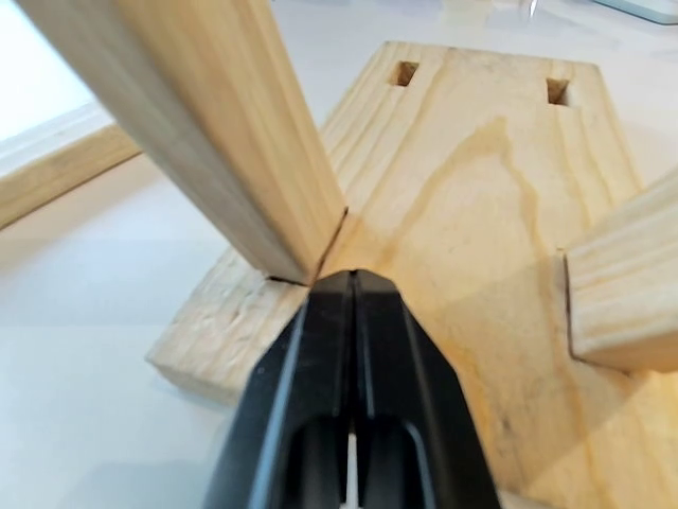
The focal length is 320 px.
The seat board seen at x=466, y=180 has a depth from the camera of 12.7 cm.
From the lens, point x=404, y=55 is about 18.9 cm away.
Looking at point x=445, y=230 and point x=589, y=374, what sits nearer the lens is point x=589, y=374.
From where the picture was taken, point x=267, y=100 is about 7.6 cm away.
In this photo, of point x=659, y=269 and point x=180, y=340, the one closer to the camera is point x=659, y=269.
